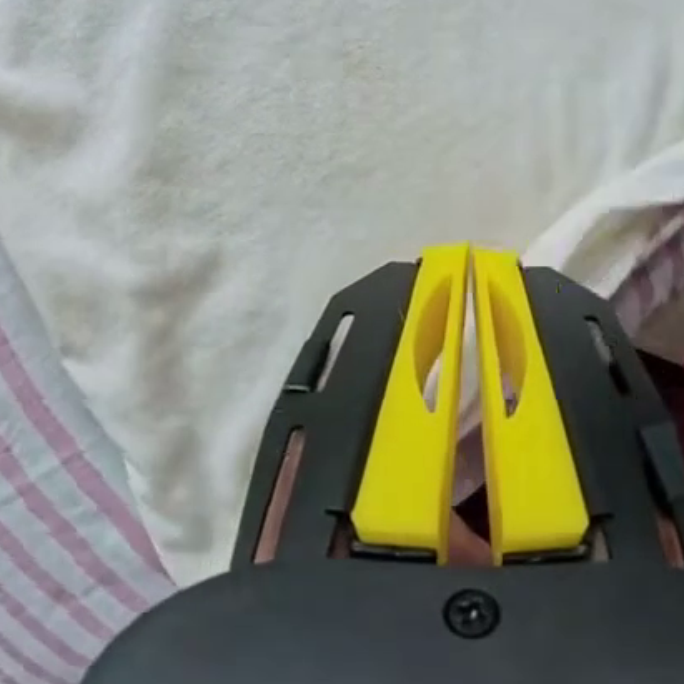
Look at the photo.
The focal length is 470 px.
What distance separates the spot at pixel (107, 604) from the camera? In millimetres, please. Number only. 252
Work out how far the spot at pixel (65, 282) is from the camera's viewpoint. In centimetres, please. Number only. 20.3
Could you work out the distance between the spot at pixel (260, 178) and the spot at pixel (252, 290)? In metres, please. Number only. 0.052
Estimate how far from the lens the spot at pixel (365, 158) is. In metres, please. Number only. 0.217
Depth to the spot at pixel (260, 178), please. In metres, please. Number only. 0.211
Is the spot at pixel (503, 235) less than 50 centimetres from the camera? Yes
